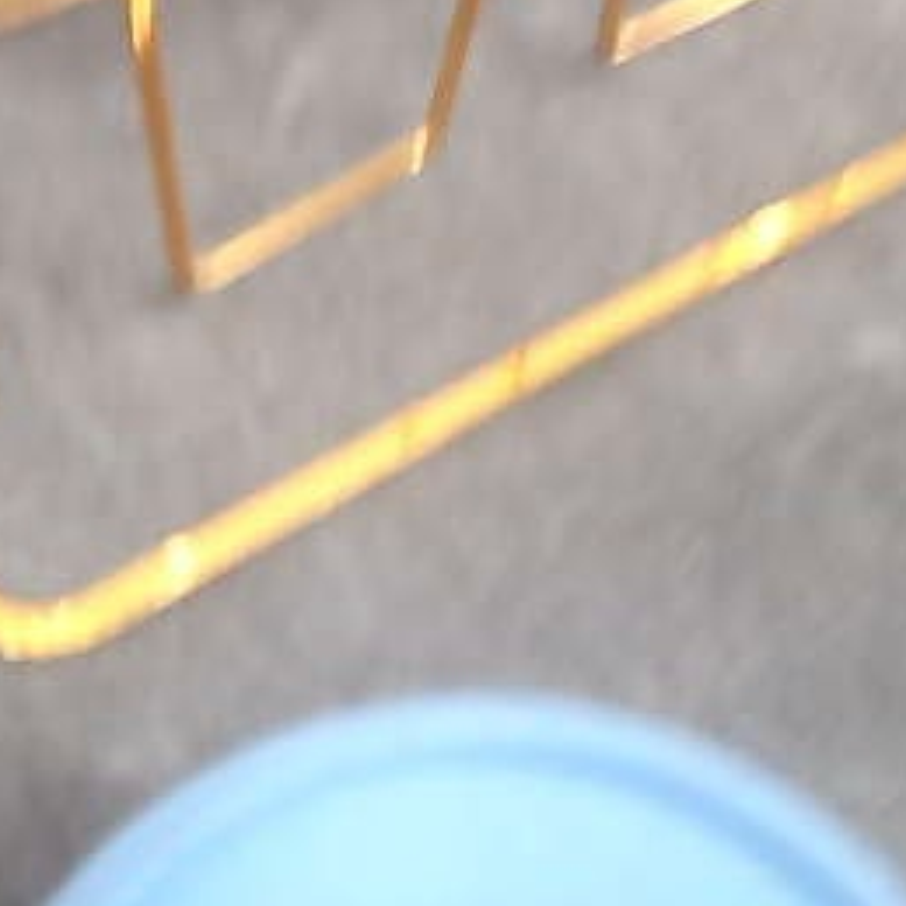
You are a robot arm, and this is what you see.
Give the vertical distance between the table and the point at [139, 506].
0.0 cm.
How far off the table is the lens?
18.9 cm.
